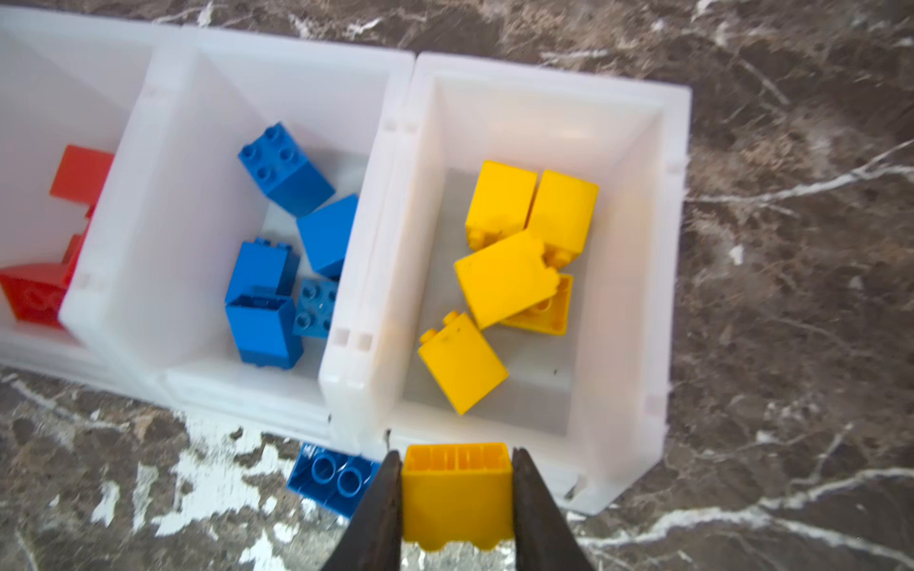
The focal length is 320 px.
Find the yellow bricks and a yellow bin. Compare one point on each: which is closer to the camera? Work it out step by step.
Yellow bricks: pixel (509, 277), depth ≈ 14.8 cm
Yellow bin: pixel (670, 247), depth ≈ 12.6 cm
Compare the depths: 12.6 < 14.8
Closer to the camera: yellow bin
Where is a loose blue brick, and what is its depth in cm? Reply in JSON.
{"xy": [332, 477], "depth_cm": 17.5}
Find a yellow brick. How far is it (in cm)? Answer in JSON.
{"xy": [456, 494], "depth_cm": 8.8}
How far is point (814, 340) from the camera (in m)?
0.19
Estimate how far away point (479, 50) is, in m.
0.24
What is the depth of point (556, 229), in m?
0.17
